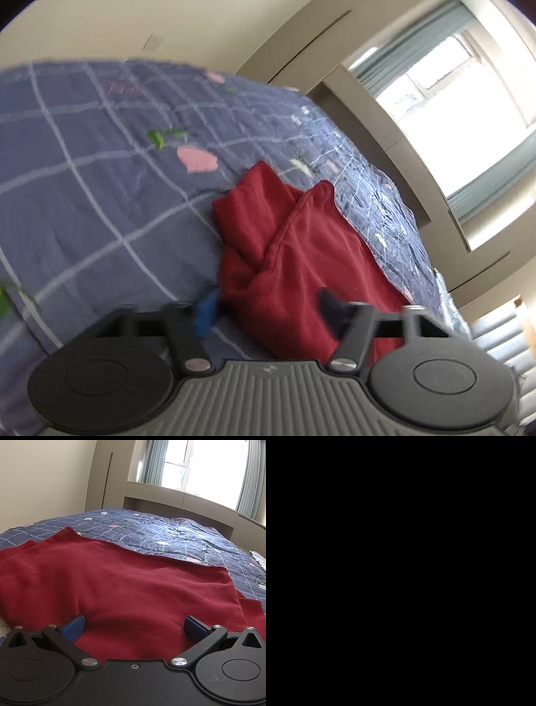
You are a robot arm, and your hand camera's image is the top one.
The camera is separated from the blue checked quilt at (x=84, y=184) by 12.1cm.
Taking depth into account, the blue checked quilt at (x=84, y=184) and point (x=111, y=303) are 7.8cm apart.
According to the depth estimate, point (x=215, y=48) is 124.4cm from the camera.
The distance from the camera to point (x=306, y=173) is 42.2cm.
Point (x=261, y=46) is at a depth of 154.8cm.
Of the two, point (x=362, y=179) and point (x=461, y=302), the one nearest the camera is point (x=362, y=179).
